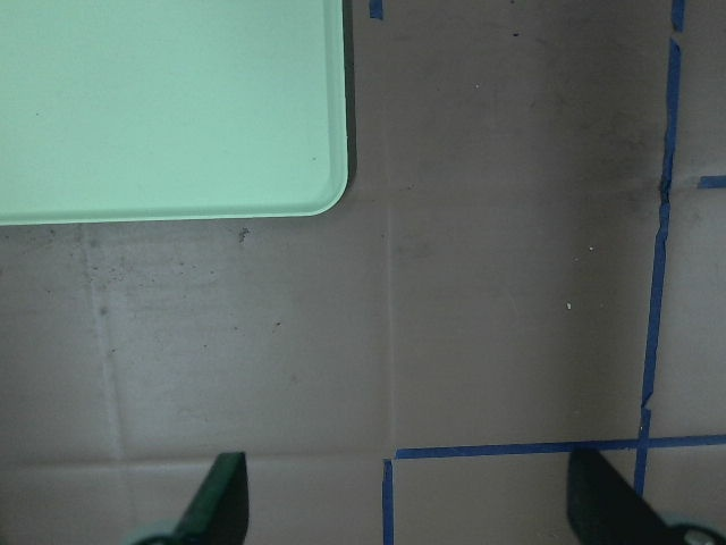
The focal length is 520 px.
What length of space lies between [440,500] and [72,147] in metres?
0.45

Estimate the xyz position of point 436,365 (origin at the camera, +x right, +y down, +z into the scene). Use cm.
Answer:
(5.9, 8.6, 46.6)

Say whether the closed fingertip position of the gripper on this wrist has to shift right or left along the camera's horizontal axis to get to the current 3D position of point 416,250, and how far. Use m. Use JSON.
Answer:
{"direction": "right", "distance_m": 0.029}

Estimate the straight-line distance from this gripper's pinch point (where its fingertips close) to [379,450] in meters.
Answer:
0.34

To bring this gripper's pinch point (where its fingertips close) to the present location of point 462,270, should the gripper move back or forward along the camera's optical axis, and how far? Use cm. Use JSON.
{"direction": "forward", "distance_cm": 29.0}

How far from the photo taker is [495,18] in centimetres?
40.8

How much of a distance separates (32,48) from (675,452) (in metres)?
0.65

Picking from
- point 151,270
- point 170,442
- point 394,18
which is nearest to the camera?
point 394,18

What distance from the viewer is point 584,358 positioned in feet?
1.54

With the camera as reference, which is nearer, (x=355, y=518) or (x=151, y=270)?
(x=151, y=270)

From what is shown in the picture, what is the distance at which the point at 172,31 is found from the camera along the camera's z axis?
402 millimetres

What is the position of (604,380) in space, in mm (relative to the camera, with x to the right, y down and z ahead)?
(212, 101, 474)

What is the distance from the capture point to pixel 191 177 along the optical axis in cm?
42.5

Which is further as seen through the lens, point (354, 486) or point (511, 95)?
point (354, 486)

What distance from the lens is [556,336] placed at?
18.27 inches

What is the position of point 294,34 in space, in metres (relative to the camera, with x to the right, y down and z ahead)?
(-0.059, -0.181, 0.406)

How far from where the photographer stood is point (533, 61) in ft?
1.36

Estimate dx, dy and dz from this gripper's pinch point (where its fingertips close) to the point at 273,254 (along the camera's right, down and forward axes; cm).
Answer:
(-9.2, -7.2, 28.2)

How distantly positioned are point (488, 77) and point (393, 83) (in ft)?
0.25

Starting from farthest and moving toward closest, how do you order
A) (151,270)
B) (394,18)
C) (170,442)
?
(170,442) → (151,270) → (394,18)

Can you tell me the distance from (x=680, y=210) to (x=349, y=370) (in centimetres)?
31.4

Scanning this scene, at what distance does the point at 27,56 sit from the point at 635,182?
49.6 centimetres

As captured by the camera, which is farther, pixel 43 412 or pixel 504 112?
pixel 43 412

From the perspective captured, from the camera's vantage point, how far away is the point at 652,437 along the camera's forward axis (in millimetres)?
487

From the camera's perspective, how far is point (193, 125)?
0.42m

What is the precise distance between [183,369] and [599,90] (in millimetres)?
421

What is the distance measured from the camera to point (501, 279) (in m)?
0.45
